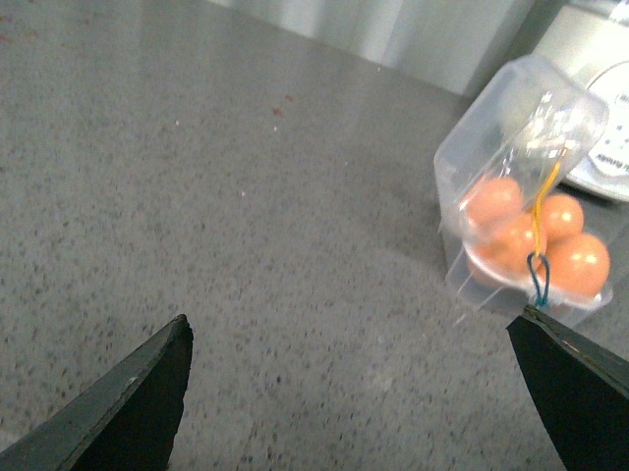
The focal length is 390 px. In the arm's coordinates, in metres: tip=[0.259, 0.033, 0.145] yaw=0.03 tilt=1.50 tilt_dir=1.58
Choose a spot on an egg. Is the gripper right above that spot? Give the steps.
Egg: pixel (580, 262)
Going straight down, the gripper lands at: (276, 467)
Gap right in the picture ≈ 0.161 m
Gap up in the picture ≈ 0.110 m
Picture right, in the arm's axes = (cos(yaw), sin(yaw)) = (cos(0.03), sin(0.03)) = (1.000, 0.030)
Picture up, in the arm's axes = (-sin(yaw), cos(yaw)) = (-0.030, 1.000)
Move = gap right * picture right + gap up * picture up = 0.161 * (1.000, 0.030) + 0.110 * (-0.030, 1.000) = (0.158, 0.115) m
Target = tip + move = (0.259, 0.033) + (0.158, 0.115) = (0.417, 0.148) m
Distance to move = sqrt(0.158^2 + 0.115^2) = 0.195 m
Lined up (within 0.02 m)? 0.195 >= 0.02, so no
